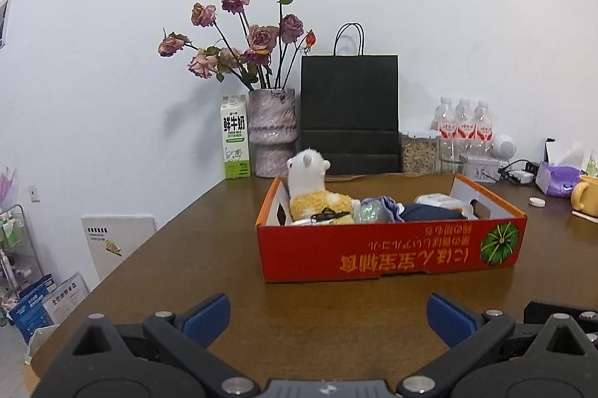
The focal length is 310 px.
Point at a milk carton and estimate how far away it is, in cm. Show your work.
Location: (237, 136)
Opposite edges: (221, 138), (248, 136)
Apparent span = sqrt((248 - 221)^2 + (138 - 136)^2) = 27 px
True span ≈ 7.4 cm
Distance = focal length * true span / apparent span = 310 * 7.4 / 27 = 85.0 cm
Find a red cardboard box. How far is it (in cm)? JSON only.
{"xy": [386, 250], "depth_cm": 33.4}
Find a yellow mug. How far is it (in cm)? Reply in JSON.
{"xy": [591, 194], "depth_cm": 51.9}
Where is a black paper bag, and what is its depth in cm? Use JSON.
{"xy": [351, 116], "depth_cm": 76.4}
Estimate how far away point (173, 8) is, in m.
0.749
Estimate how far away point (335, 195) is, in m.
0.463
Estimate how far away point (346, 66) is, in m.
0.724
